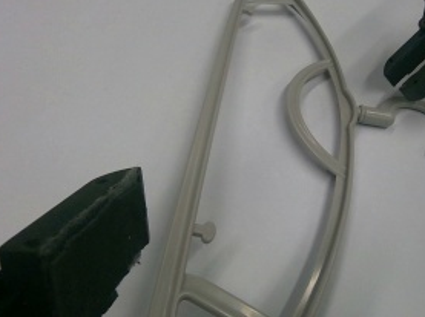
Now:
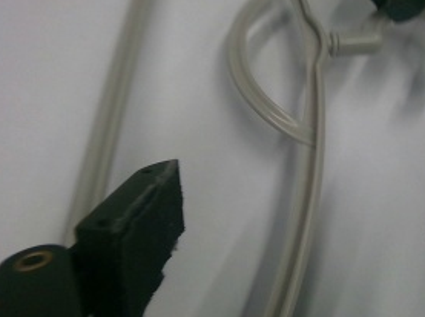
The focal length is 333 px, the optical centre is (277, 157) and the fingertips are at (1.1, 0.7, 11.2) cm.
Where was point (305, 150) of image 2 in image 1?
[340, 181]
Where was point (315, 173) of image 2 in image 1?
[346, 198]
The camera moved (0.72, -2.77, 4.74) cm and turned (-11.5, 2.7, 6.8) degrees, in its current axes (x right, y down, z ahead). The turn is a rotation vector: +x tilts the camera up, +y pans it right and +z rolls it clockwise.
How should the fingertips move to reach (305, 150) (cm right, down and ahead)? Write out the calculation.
Same point in image 1: (340, 181)
Lens distortion: small
Without the rotation = (340, 181) rotated by (11.5, -2.7, -6.8) degrees = (323, 107)
Parallax in y = 107 - 150 = -43 px
Pixels from centre = 107 - 157 = -50 px
Depth = (focal length * move down - pixels from centre * move ahead) / parallax = (333 * (-2.77) - (-50) * 4.74) / (-43) = (-922.41 - (-237)) / (-43) = -685.41 / (-43) = 15.9 cm
Right of the camera = (x - centre x) * depth / focal length = (305 - 277) * 15.9 / 333 = 1.3 cm
Down from the camera = (y - centre y) * depth / focal length = (150 - 157) * 15.9 / 333 = -0.3 cm
Offset = (right, down, depth) - fingertips = (1.3, -0.3, 15.9) - (1.1, 0.7, 11.2) = (0.2, -1.0, 4.7) cm
If I closed now, would that point be between the fingertips? no
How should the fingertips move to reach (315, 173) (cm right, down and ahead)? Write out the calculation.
Same point in image 1: (346, 198)
Lens distortion: small
Without the rotation = (346, 198) rotated by (11.5, -2.7, -6.8) degrees = (330, 124)
Parallax in y = 124 - 173 = -49 px
Pixels from centre = 124 - 157 = -33 px
Depth = (focal length * move down - pixels from centre * move ahead) / parallax = (333 * (-2.77) - (-33) * 4.74) / (-49) = (-922.41 - (-156.42)) / (-49) = -765.99 / (-49) = 15.6 cm
Right of the camera = (x - centre x) * depth / focal length = (315 - 277) * 15.6 / 333 = 1.8 cm
Down from the camera = (y - centre y) * depth / focal length = (173 - 157) * 15.6 / 333 = 0.7 cm
Offset = (right, down, depth) - fingertips = (1.8, 0.7, 15.6) - (1.1, 0.7, 11.2) = (0.7, 0.0, 4.4) cm
If I closed now, would that point be between the fingertips? no
